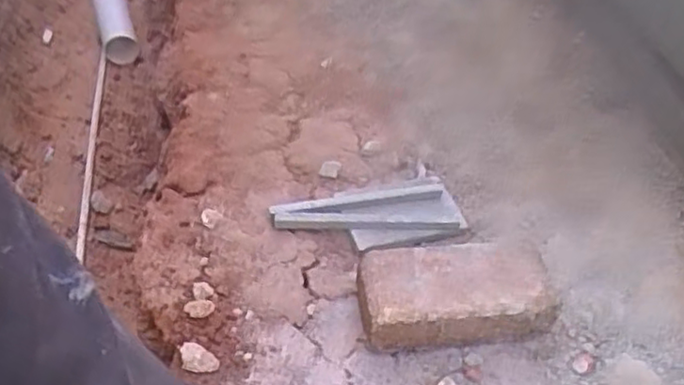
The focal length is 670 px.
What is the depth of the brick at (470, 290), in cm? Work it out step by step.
Edges: (359, 306), (557, 291)
Physical span ~ 22.2 cm
Apparent span = sqrt((557 - 359)**2 + (306 - 291)**2) = 199 px
Depth = focal length * physical span / apparent span = 670 * 22.2 / 199 = 74.7 cm
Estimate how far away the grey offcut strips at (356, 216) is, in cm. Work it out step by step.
Edges: (275, 228), (453, 198)
Physical span ~ 22.8 cm
Apparent span = sqrt((453 - 275)**2 + (228 - 198)**2) = 181 px
Depth = focal length * physical span / apparent span = 670 * 22.8 / 181 = 84.4 cm
